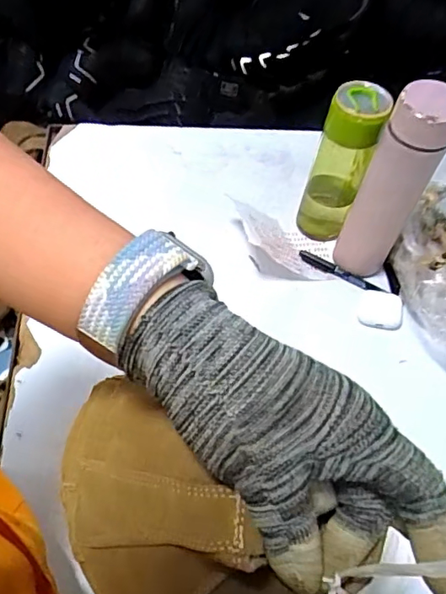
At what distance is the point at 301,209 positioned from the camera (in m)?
0.748

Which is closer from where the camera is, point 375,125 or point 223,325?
point 223,325

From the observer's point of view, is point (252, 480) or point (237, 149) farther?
point (237, 149)

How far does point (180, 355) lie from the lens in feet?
0.693

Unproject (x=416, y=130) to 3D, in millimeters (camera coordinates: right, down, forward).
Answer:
(184, -157, 547)

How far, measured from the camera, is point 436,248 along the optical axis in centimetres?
71.8

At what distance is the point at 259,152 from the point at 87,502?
683 mm

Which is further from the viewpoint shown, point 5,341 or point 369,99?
point 5,341

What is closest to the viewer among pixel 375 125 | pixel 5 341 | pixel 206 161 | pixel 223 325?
pixel 223 325

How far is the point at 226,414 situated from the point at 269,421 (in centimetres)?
1.6

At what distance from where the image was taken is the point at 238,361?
208 mm

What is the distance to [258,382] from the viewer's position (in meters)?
0.205

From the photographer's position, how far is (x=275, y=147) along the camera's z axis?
867 millimetres

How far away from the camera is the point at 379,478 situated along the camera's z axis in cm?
21.6

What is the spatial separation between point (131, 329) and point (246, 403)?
0.187 feet

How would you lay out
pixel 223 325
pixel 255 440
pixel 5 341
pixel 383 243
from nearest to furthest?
1. pixel 255 440
2. pixel 223 325
3. pixel 383 243
4. pixel 5 341

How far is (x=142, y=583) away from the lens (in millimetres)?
251

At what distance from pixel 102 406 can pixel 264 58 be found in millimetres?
1398

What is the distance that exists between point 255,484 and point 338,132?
513 millimetres

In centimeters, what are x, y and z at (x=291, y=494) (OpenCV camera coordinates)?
(2.6, 7.6, 20.1)

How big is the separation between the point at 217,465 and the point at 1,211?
0.147 metres

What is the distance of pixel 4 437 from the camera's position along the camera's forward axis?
534 mm

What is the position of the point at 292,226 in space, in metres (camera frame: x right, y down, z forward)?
(0.095, -0.097, 0.774)
